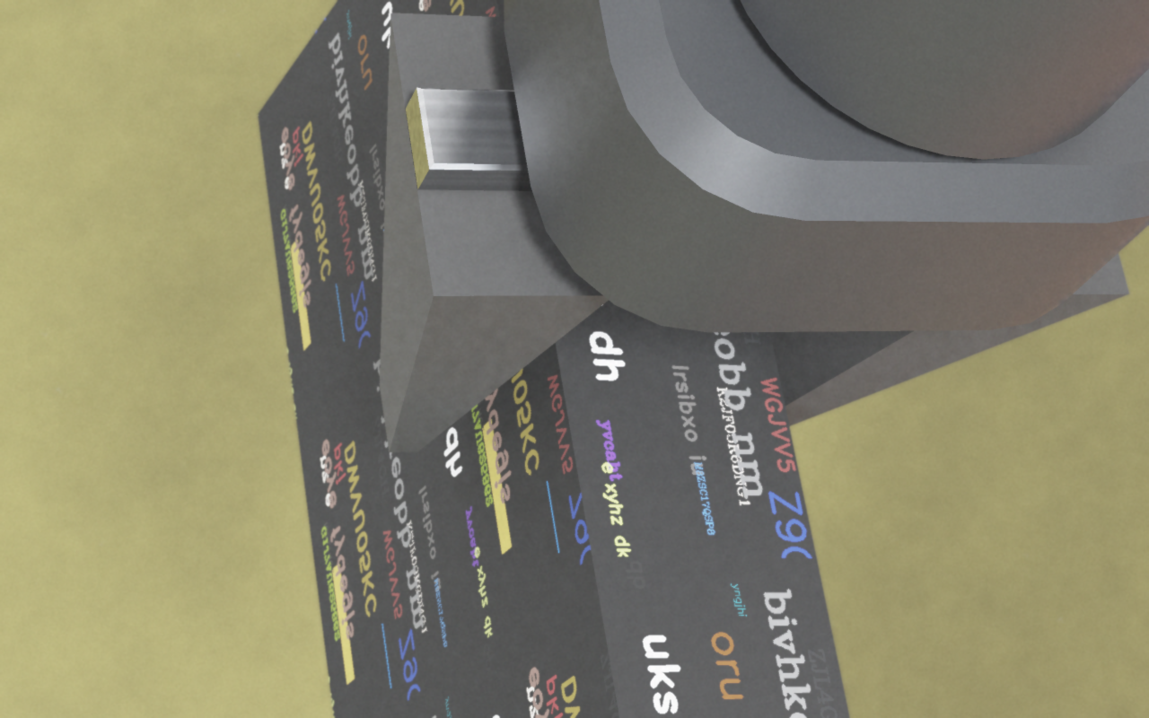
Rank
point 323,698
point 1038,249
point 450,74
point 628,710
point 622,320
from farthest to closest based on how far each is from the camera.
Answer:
point 323,698 > point 622,320 > point 628,710 > point 450,74 > point 1038,249

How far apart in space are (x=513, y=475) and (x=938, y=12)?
137 millimetres

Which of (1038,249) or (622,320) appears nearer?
(1038,249)

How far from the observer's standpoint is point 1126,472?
170.6 cm

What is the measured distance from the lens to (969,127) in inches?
10.31

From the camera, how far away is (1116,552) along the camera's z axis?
166.4 cm

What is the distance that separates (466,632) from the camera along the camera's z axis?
1.239 feet

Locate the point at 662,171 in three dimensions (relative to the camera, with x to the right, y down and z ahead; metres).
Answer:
(0.009, -0.020, 0.266)

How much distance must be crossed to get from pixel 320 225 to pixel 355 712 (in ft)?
0.28

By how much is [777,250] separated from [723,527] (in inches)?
3.56

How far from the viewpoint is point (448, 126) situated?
296 millimetres

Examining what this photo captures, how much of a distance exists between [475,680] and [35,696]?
127.6 centimetres

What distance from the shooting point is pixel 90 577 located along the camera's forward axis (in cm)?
165.5

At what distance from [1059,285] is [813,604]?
79 mm

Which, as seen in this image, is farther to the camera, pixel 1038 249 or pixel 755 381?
pixel 755 381

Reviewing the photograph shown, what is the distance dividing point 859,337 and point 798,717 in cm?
5.3

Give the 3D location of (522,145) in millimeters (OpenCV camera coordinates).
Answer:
(-6, -25, 299)

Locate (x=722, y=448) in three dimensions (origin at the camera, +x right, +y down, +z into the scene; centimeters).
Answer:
(2.1, 1.3, 36.2)

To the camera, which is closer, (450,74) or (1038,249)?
(1038,249)

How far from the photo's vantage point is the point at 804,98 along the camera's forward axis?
268 mm

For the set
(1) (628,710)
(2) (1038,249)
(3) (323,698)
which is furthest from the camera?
(3) (323,698)

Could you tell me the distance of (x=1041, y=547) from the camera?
166.7 centimetres

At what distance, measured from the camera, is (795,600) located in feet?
1.17
